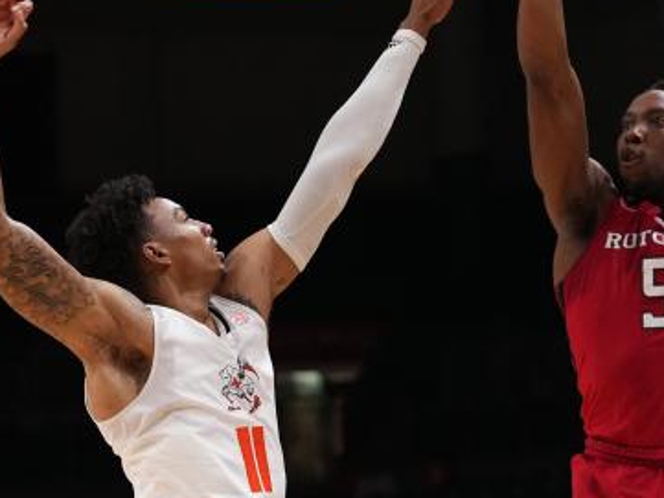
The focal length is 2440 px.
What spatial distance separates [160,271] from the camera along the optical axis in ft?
20.8

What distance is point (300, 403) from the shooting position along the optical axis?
95.0 feet

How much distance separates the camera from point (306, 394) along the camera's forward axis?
2920 centimetres

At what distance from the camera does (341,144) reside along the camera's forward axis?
678 centimetres

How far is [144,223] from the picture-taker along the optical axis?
639cm

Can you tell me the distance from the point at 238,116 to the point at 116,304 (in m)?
25.8

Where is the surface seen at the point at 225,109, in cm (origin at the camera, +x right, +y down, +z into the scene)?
(-138, -181, 3175)

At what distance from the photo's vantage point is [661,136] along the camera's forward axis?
6591 millimetres

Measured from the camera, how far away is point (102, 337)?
6010mm

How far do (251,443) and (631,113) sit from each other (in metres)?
1.42

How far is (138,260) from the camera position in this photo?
6.37 m

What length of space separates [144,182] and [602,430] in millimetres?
1379

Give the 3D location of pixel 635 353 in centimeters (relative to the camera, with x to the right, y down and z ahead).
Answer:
(79, 27, 632)

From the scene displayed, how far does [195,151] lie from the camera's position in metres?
31.7

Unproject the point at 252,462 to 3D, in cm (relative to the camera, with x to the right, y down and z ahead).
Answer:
(-20, 54, 614)
